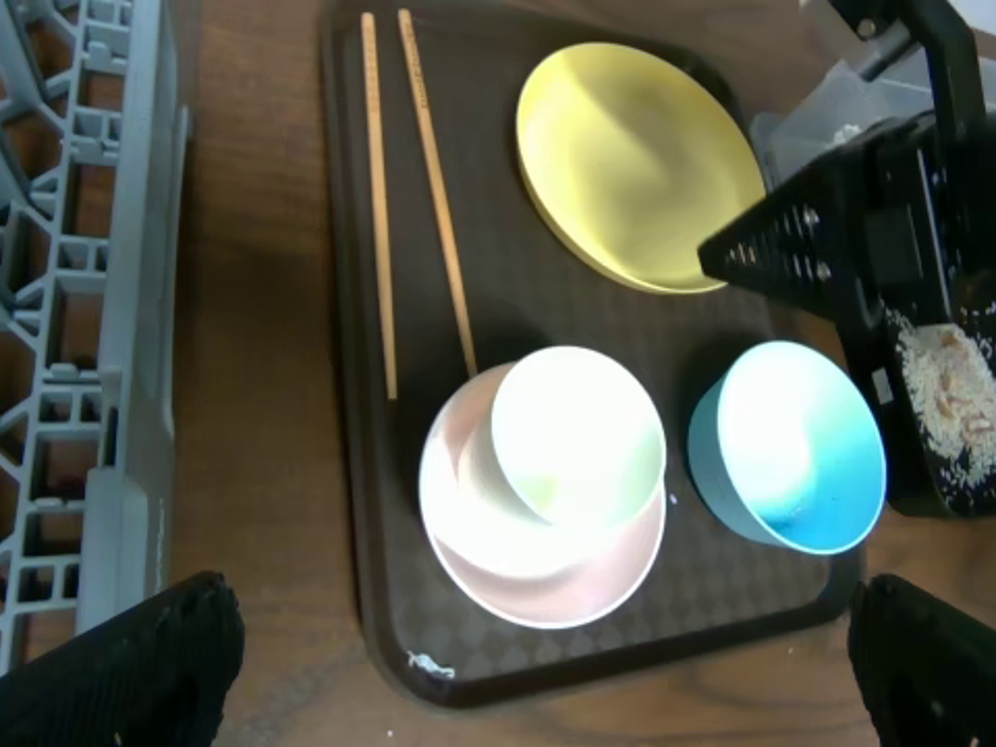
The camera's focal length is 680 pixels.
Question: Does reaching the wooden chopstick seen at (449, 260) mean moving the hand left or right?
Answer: Left.

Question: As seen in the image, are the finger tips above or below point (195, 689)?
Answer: Above.

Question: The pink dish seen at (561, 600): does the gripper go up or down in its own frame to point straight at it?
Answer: Down.

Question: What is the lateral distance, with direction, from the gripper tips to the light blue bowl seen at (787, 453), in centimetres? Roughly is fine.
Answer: 15 cm right.

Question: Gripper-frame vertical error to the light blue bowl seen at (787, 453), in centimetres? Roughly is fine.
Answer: 15 cm down.

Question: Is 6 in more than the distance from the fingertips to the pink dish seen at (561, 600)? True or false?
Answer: False.

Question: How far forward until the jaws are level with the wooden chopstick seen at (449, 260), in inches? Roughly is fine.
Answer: 11 in.

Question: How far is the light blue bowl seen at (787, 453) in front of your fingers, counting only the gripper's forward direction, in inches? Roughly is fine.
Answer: 11 in.

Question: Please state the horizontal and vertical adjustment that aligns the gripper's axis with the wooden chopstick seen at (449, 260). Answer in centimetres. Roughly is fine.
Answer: 5 cm left and 3 cm down.

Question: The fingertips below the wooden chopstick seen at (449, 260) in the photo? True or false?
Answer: True.

